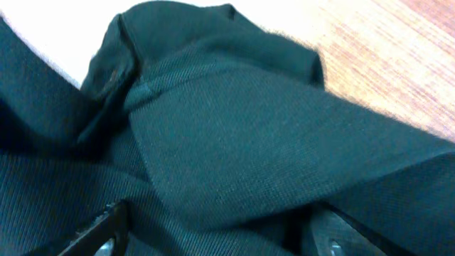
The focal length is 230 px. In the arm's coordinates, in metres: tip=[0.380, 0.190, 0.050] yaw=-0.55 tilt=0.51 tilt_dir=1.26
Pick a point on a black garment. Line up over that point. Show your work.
Black garment: at (202, 131)
Where the gripper would land: (224, 212)
Error right in the picture: about -0.007 m
Error up in the picture: about 0.032 m
Picture right, in the arm's axes = (cos(yaw), sin(yaw)) = (cos(-0.55), sin(-0.55)) = (0.853, -0.523)
Picture up, in the arm's axes = (-sin(yaw), cos(yaw)) = (0.523, 0.853)
Move = error right * picture right + error up * picture up = -0.007 * (0.853, -0.523) + 0.032 * (0.523, 0.853) = (0.011, 0.031) m
Goal = tip + move = (0.380, 0.190) + (0.011, 0.031) = (0.391, 0.221) m
Distance to move = sqrt(0.011^2 + 0.031^2) = 0.033 m
Lined up before moving (within 0.02 m)? 0.033 >= 0.02, so no
